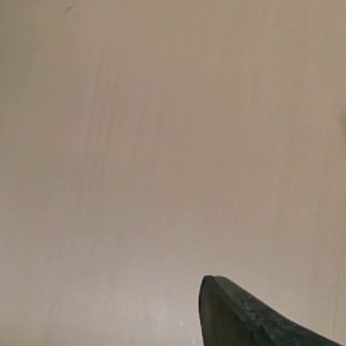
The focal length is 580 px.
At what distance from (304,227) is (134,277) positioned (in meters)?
0.124

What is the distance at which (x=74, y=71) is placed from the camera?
353 millimetres

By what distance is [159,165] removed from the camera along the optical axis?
1.188ft

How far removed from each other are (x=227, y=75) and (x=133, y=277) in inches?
5.93

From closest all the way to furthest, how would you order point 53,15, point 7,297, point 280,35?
1. point 7,297
2. point 53,15
3. point 280,35

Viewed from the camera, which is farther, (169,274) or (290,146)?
(290,146)

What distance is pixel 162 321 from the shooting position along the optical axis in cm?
34.0

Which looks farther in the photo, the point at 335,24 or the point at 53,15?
the point at 335,24

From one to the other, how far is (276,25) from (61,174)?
19.1 centimetres

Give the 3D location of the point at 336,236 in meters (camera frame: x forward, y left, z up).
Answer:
(0.404, -0.109, -0.043)

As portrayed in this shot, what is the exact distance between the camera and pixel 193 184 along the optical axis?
0.369 metres

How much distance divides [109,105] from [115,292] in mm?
114

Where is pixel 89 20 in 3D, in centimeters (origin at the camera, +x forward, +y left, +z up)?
(36.6, 5.3, 9.5)

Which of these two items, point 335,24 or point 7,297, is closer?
point 7,297

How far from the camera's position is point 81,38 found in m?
0.360

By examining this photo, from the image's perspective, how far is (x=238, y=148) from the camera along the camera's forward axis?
387 millimetres

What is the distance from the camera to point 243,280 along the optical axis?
0.368m

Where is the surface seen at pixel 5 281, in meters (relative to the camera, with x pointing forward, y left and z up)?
(0.307, 0.093, -0.060)

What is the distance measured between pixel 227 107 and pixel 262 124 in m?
0.027

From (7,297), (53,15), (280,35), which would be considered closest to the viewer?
(7,297)

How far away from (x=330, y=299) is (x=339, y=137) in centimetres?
11.3

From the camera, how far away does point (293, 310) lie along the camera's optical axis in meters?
0.377

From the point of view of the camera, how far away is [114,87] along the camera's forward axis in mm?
361
